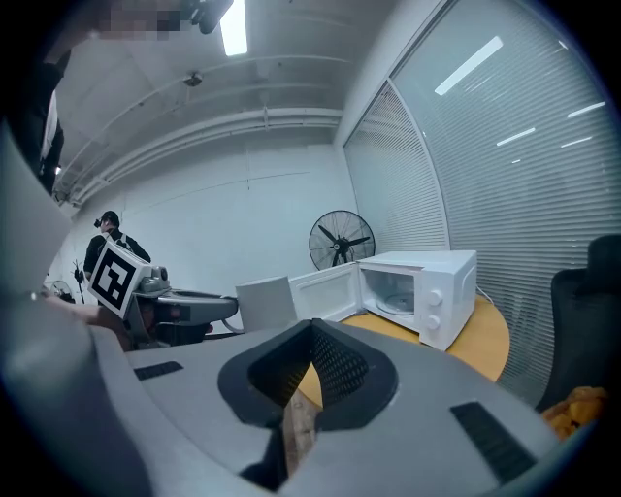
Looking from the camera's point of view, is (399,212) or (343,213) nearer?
(399,212)

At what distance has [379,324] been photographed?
53.8 centimetres

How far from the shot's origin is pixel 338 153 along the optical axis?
76.08 inches

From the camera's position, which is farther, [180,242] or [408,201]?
[180,242]

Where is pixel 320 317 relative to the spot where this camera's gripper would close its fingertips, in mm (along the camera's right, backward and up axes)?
(45, -478, -245)

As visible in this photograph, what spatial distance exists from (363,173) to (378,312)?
4.930 ft

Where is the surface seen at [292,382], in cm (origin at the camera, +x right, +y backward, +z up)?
(-1.2, -7.3, -8.7)

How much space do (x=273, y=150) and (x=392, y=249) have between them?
2.047 meters

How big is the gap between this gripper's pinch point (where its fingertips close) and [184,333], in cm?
17.6

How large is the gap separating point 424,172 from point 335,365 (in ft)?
3.976

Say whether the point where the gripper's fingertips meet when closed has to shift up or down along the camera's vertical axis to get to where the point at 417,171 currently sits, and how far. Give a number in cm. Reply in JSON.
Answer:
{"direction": "up", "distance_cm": 60.3}

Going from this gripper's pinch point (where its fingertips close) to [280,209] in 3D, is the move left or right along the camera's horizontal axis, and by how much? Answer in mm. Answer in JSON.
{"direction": "left", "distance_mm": 398}

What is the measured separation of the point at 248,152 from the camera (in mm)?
1830

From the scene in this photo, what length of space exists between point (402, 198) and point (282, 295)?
126.6 cm

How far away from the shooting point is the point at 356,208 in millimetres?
1807

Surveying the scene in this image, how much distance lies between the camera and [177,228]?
1.625 meters

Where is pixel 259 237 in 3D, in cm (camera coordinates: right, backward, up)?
(-66.8, -181.4, 12.9)

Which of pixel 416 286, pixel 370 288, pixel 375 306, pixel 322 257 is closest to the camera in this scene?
pixel 416 286

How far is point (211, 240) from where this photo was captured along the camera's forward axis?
1.711 metres

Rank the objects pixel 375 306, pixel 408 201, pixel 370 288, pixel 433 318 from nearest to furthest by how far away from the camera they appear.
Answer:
pixel 433 318
pixel 375 306
pixel 370 288
pixel 408 201

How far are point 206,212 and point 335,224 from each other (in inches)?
67.22

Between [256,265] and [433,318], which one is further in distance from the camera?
[256,265]

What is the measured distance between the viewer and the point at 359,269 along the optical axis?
67.0cm

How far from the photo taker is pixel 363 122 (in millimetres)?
1254

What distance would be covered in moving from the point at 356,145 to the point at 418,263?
5.480 ft

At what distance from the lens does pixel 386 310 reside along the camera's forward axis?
55.1cm

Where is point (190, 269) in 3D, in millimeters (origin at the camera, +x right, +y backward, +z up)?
(-1639, -1646, -298)
